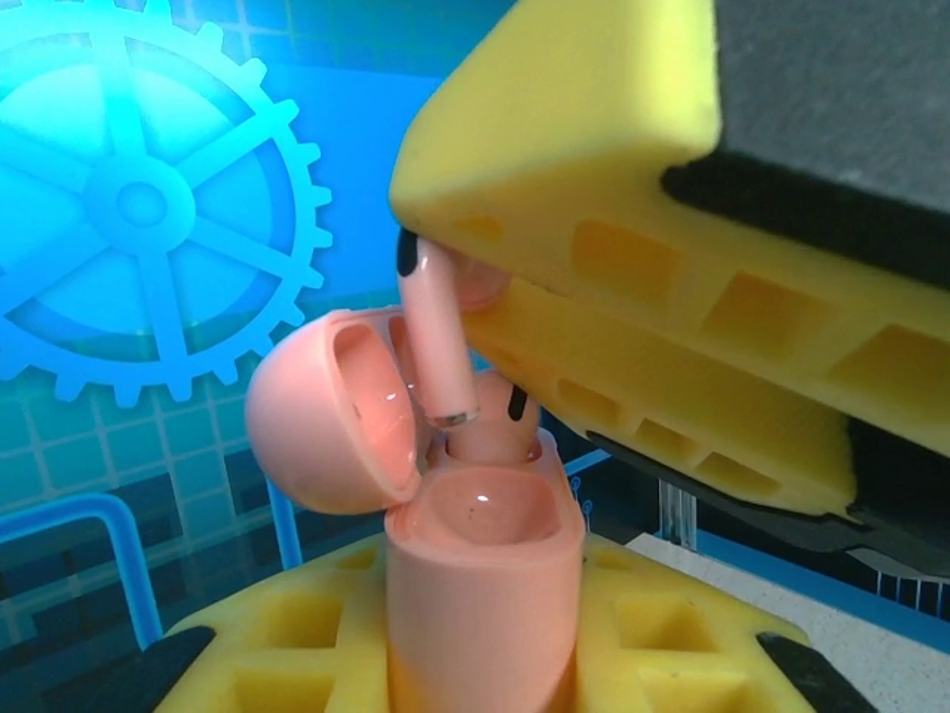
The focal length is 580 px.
What is the real-world size of the earbud at [423, 263] at its longest? Use a full sentence.
Answer: The true length of the earbud at [423, 263], not its pixel size, is 0.8 inches.
Give the depth of the earbud at [423, 263] relative to the camera. Use a full sentence.
Answer: Along the camera's viewing axis, the earbud at [423, 263] is 2.5 inches out.
